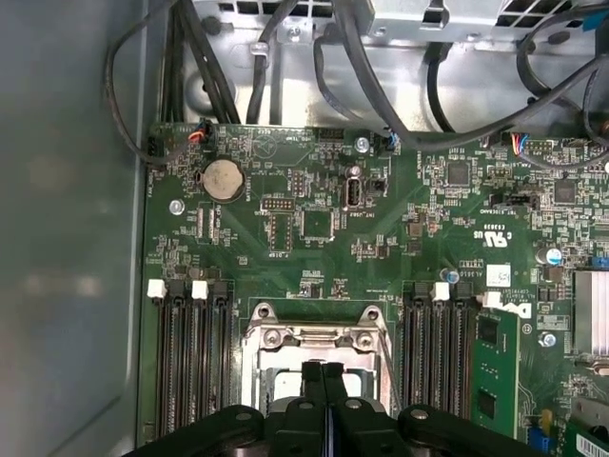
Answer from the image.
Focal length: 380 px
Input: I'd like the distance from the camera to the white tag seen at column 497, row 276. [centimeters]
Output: 19.7 cm.
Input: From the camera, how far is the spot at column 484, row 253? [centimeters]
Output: 19.8 cm.
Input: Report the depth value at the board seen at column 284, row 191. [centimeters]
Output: 19.6 cm.
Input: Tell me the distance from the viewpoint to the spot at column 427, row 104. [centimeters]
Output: 21.3 cm.
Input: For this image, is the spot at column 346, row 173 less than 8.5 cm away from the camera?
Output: No.
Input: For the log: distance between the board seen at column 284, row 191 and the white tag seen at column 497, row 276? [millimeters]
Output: 120 mm.
